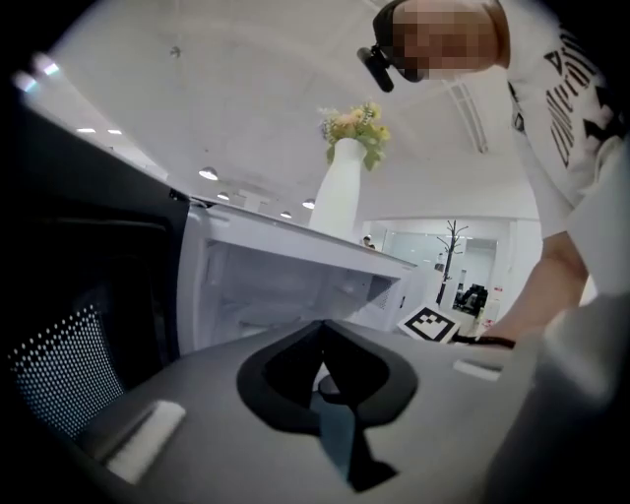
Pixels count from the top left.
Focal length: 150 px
> Which is the more faraway one, pixel (254, 247) or pixel (295, 148)?
pixel (295, 148)
> Tell me how far into the scene pixel (205, 251) sits, measured from the camera. Report lengths in cm.
11.0
> what depth is pixel (346, 298) at
Report lengths in cm.
33.6
> Is pixel (267, 127) at less than 500cm from the camera? (yes/no)
Yes.
> does pixel (381, 181) sit further than 700cm away from the lens
(yes/no)
No.
